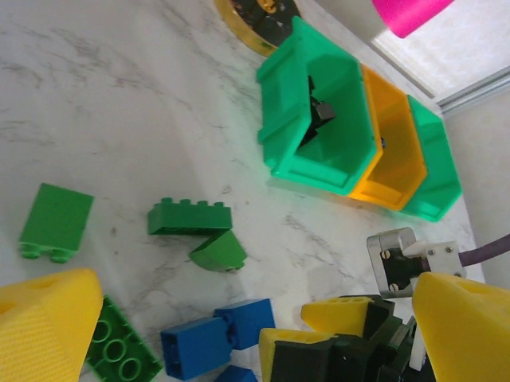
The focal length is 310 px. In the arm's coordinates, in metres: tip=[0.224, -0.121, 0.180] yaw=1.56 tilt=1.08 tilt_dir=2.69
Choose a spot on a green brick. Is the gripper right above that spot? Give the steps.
Green brick: at (56, 223)
Spot straight below the gripper: (117, 304)
Offset right in the picture ≈ -0.046 m
Offset up in the picture ≈ 0.045 m
Picture right, in the arm's axes = (cos(yaw), sin(yaw)) = (cos(1.56), sin(1.56)) = (0.011, 1.000)
Picture up, in the arm's axes = (-sin(yaw), cos(yaw)) = (-1.000, 0.011)
Move = offset right × picture right + offset up × picture up = -0.046 × (0.011, 1.000) + 0.045 × (-1.000, 0.011) = (-0.046, -0.046) m
Goal = tip + move = (0.224, -0.121) + (-0.046, -0.046) = (0.178, -0.167) m
Length of the move = √((-0.046)² + (-0.046)²) = 0.065 m
Lined up (within 0.02 m)? 0.065 ≥ 0.02, so no
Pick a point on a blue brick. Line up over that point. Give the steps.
Blue brick: at (197, 348)
Spot straight below the gripper: (117, 304)
Offset right in the picture ≈ 0.056 m
Offset up in the picture ≈ -0.026 m
Picture right, in the arm's axes = (cos(yaw), sin(yaw)) = (cos(1.56), sin(1.56)) = (0.011, 1.000)
Picture up, in the arm's axes = (-sin(yaw), cos(yaw)) = (-1.000, 0.011)
Move = offset right × picture right + offset up × picture up = 0.056 × (0.011, 1.000) + (-0.026) × (-1.000, 0.011) = (0.027, 0.056) m
Goal = tip + move = (0.224, -0.121) + (0.027, 0.056) = (0.251, -0.065) m
Length of the move = √(0.027² + 0.056²) = 0.062 m
Lined up already (within 0.02 m)? 0.062 ≥ 0.02, so no
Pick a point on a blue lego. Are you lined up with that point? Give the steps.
Blue lego: at (247, 317)
Spot straight below the gripper: (117, 304)
Offset right in the picture ≈ 0.099 m
Offset up in the picture ≈ -0.006 m
Picture right, in the arm's axes = (cos(yaw), sin(yaw)) = (cos(1.56), sin(1.56)) = (0.011, 1.000)
Picture up, in the arm's axes = (-sin(yaw), cos(yaw)) = (-1.000, 0.011)
Move = offset right × picture right + offset up × picture up = 0.099 × (0.011, 1.000) + (-0.006) × (-1.000, 0.011) = (0.007, 0.099) m
Goal = tip + move = (0.224, -0.121) + (0.007, 0.099) = (0.231, -0.022) m
Length of the move = √(0.007² + 0.099²) = 0.099 m
Lined up (within 0.02 m)? 0.099 ≥ 0.02, so no
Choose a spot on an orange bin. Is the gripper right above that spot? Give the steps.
Orange bin: at (395, 173)
Spot straight below the gripper: (117, 304)
Offset right in the picture ≈ 0.358 m
Offset up in the picture ≈ 0.200 m
Picture right, in the arm's axes = (cos(yaw), sin(yaw)) = (cos(1.56), sin(1.56)) = (0.011, 1.000)
Picture up, in the arm's axes = (-sin(yaw), cos(yaw)) = (-1.000, 0.011)
Move = offset right × picture right + offset up × picture up = 0.358 × (0.011, 1.000) + 0.200 × (-1.000, 0.011) = (-0.196, 0.360) m
Goal = tip + move = (0.224, -0.121) + (-0.196, 0.360) = (0.028, 0.239) m
Length of the move = √((-0.196)² + 0.360²) = 0.410 m
Lined up (within 0.02 m)? 0.410 ≥ 0.02, so no
